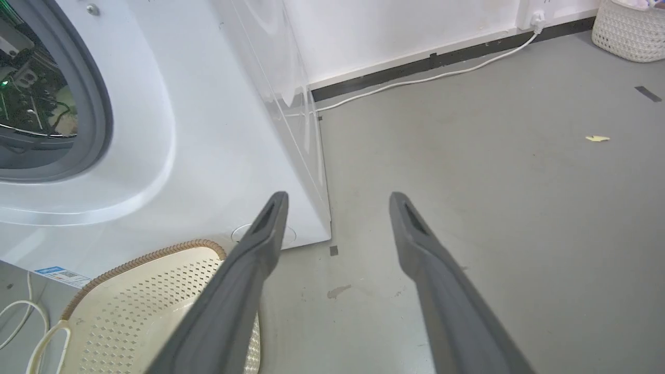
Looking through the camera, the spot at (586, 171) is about 0.480 meters away.
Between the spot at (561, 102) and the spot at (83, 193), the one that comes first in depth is the spot at (83, 193).
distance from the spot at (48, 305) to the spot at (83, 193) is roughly 0.517 meters
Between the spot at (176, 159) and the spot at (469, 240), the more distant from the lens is the spot at (469, 240).
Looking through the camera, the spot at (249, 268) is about 0.072 meters away.
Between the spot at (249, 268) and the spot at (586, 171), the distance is 0.672 meters.
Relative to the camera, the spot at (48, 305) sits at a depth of 0.595 meters.
